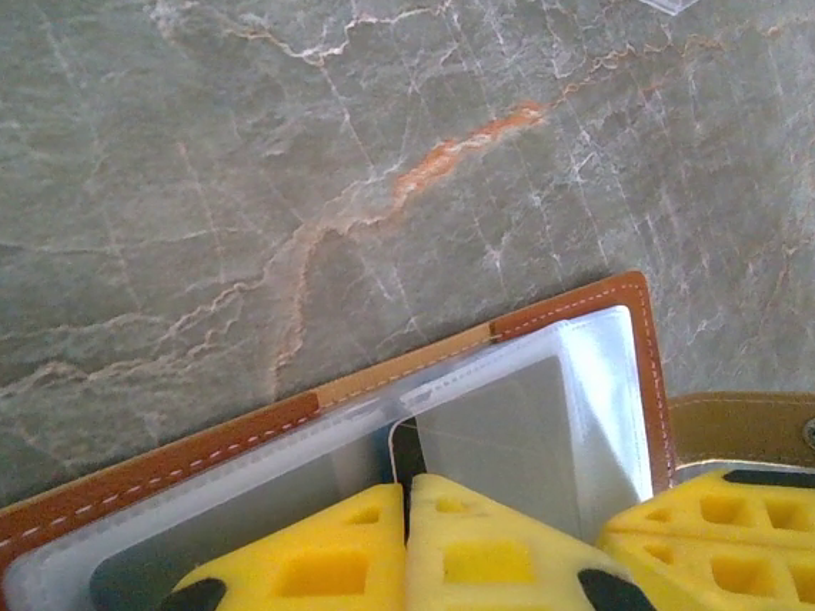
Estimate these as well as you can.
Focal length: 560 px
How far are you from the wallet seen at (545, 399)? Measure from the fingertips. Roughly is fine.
50 mm

